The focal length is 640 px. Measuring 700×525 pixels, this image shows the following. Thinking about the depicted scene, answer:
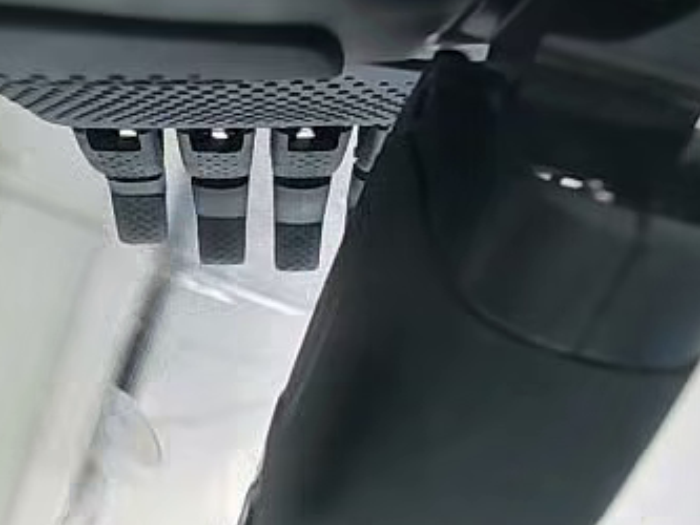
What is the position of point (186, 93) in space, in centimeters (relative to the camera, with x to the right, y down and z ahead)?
(-2.3, -2.4, 8.8)

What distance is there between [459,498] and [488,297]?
23 mm

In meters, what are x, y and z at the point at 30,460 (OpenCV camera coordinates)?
(-0.324, 0.202, 0.618)

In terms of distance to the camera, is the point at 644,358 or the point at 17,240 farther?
the point at 17,240

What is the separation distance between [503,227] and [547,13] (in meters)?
0.018

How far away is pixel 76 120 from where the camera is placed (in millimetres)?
110

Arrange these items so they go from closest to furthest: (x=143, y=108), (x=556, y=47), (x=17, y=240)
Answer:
1. (x=556, y=47)
2. (x=143, y=108)
3. (x=17, y=240)

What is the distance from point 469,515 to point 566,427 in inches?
0.57

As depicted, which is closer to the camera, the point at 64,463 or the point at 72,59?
the point at 72,59

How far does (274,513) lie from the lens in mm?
79

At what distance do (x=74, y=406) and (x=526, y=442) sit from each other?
0.592 metres

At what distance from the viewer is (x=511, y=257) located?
0.056 m

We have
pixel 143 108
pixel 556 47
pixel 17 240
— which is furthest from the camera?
pixel 17 240

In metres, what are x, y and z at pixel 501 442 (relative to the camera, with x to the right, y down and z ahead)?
(0.014, 0.017, 0.065)

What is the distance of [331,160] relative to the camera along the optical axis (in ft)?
0.501

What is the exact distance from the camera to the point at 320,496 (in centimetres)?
7.2

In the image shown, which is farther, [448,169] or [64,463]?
[64,463]

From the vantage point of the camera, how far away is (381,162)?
0.064 metres

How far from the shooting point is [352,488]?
0.230 feet

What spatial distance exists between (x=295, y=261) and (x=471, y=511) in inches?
5.32

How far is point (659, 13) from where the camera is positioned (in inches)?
2.15

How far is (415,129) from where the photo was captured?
61 millimetres

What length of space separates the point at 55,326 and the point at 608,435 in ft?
2.012
